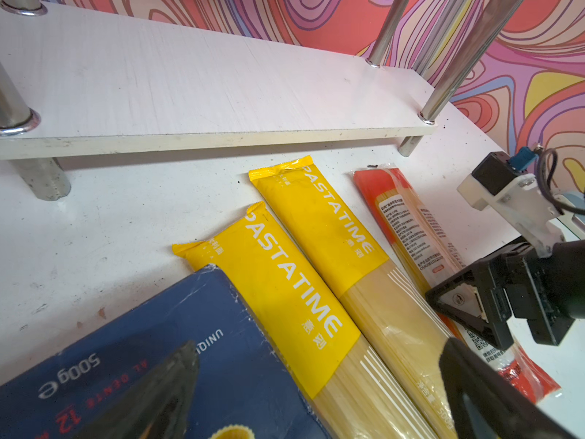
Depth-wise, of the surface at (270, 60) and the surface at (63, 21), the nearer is the surface at (63, 21).
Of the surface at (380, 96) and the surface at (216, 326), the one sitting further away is the surface at (380, 96).
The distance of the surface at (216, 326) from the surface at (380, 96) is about 15.0 inches.
